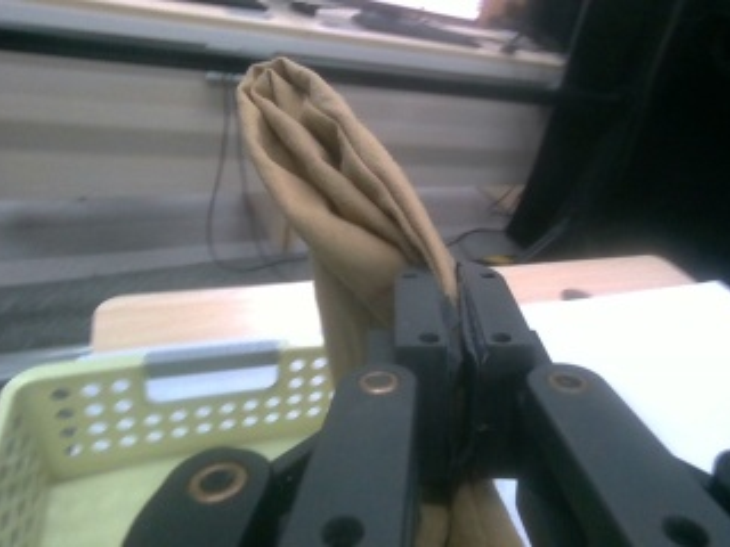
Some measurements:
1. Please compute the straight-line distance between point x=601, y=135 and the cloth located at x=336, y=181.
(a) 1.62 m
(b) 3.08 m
(a)
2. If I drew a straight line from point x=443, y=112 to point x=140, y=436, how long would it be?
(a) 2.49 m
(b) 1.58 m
(b)
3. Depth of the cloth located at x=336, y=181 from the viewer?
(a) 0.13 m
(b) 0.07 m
(a)
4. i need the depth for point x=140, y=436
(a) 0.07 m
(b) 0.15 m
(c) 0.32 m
(c)
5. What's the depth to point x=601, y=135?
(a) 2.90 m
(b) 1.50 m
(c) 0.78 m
(b)
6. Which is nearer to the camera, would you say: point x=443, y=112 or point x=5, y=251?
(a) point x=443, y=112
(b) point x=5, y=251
(b)
